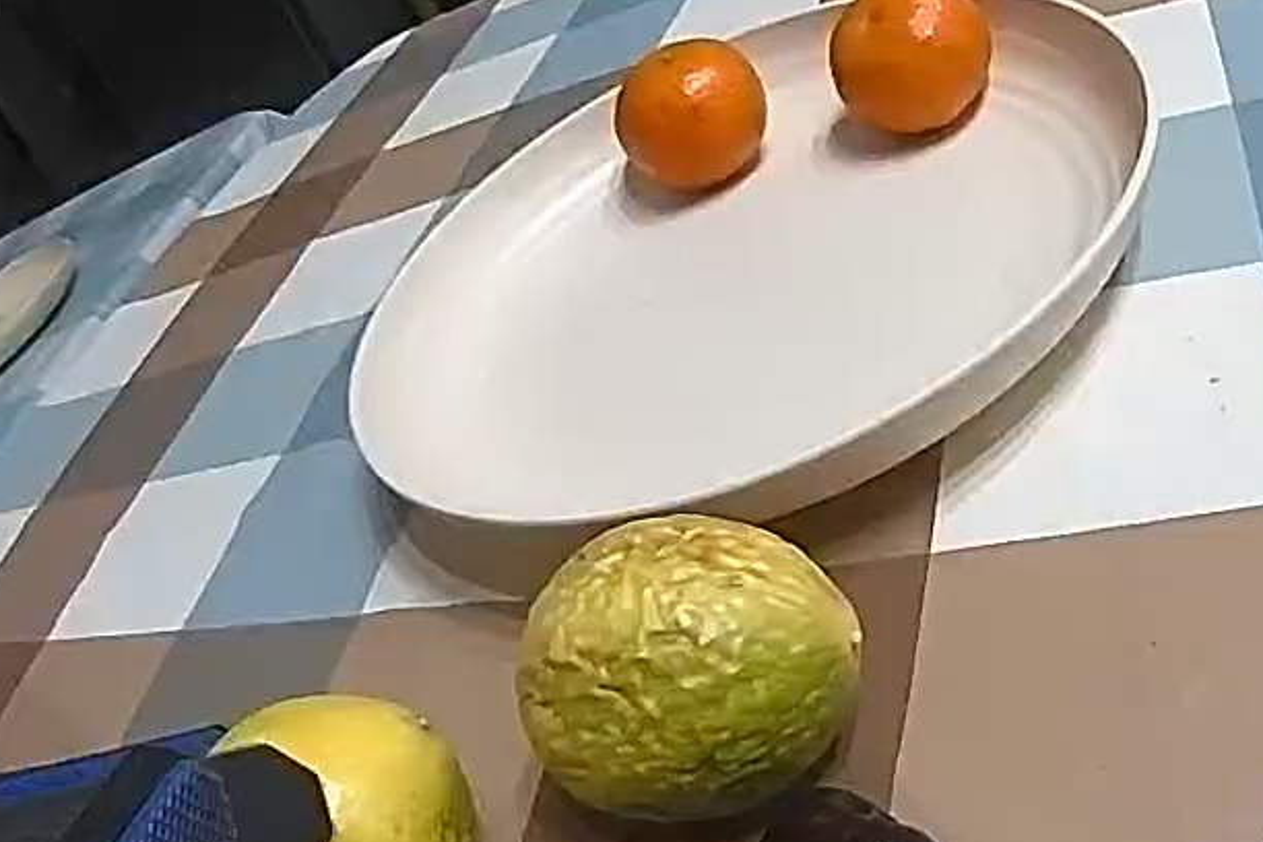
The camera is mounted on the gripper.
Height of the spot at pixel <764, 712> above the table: 2.8 cm
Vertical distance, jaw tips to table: 5.4 cm
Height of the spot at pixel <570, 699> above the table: 3.7 cm
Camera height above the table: 15.5 cm
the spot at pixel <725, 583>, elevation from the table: 4.0 cm
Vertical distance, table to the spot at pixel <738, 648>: 3.6 cm
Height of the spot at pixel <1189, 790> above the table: 0.0 cm
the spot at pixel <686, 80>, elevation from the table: 3.6 cm
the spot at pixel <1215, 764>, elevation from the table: 0.0 cm
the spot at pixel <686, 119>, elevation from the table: 2.9 cm
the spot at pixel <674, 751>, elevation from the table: 3.0 cm
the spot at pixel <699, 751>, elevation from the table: 2.8 cm
